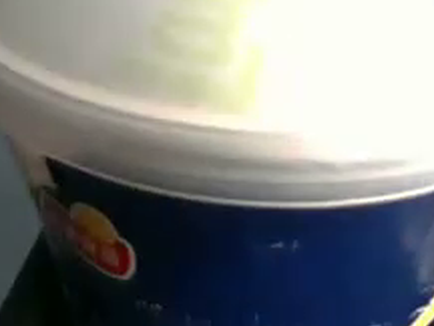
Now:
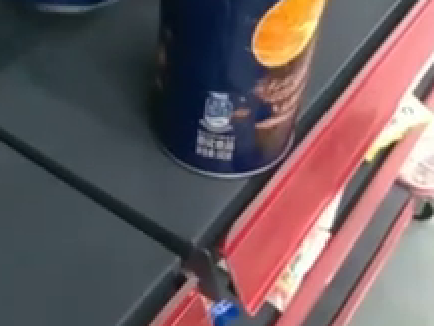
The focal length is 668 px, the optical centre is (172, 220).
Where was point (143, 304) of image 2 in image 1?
out of view
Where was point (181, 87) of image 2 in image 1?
out of view
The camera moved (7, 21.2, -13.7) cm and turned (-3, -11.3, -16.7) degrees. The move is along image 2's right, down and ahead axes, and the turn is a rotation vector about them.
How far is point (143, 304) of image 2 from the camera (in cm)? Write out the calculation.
In image 1: out of view, so can't triangulate
Depth by eye ≈ 25.9 cm
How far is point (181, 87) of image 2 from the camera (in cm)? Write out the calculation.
In image 1: out of view, so can't triangulate
Depth by eye ≈ 27.7 cm
